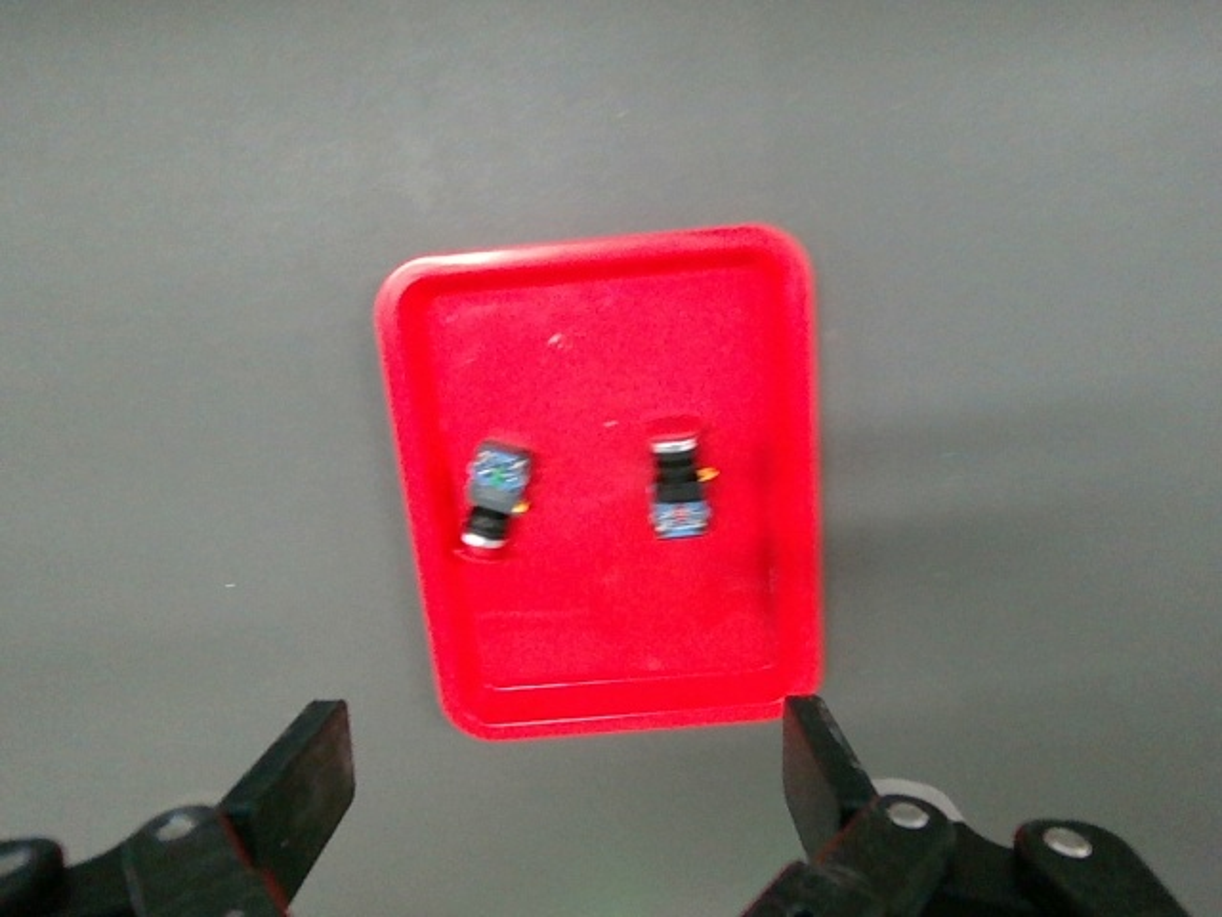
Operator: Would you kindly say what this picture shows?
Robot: The picture shows a red tray holding two small black and bluish objects on a grey surface, with the black fingers of a gripper in the foreground.
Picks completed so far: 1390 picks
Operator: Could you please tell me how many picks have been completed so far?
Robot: So far, 1390 picks have been completed.
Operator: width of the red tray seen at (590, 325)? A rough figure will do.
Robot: 0.27 meters
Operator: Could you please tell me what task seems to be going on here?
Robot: The gripper seems to be positioned to handle the tray or the small objects in it.
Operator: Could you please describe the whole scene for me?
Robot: A red rectangular tray with rounded corners lies on a plain grey surface. Inside it are two small objects, each with a black section, a bluish patterned part and a bit of yellow at the side. Two black gripper fingers reach in from the bottom corners of the view.
